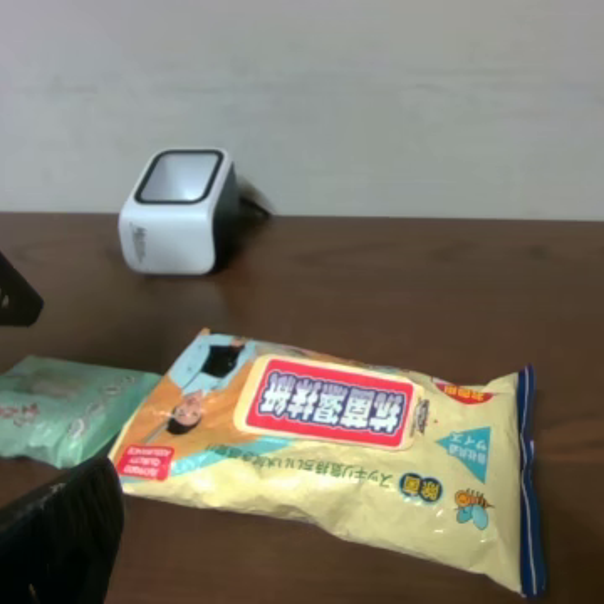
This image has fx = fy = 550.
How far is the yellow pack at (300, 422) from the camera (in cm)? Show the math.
Actual size ≈ 20.0 cm
Edges: (156, 386), (531, 481)
Size in pixels = √((531 − 156)² + (481 − 386)²) = 387 px
Depth = focal length × actual size / size in pixels = 550 × 20.0 / 387 = 28.4 cm
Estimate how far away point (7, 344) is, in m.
0.415
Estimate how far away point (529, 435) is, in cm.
29.5
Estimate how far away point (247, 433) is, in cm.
27.2
